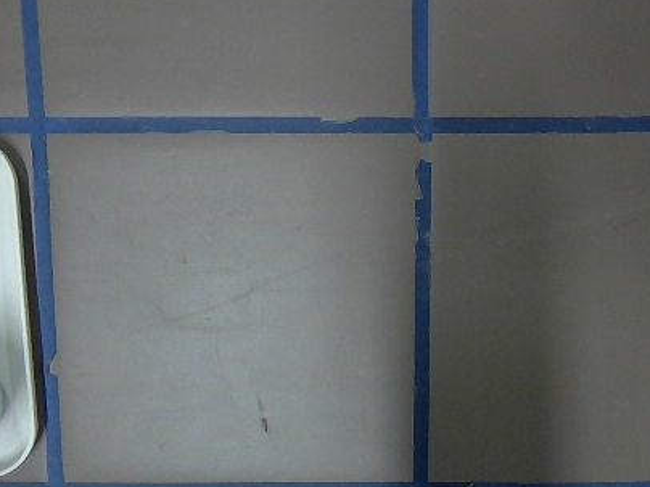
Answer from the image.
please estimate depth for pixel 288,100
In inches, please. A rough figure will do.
Pixel 288,100 sits about 18in away.
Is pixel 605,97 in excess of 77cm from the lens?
no
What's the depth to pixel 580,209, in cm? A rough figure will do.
It's 47cm away.
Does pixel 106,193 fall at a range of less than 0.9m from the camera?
yes
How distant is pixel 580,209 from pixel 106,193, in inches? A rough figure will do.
Close to 12in.
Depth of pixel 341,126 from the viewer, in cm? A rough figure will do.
The camera is 47cm from pixel 341,126.
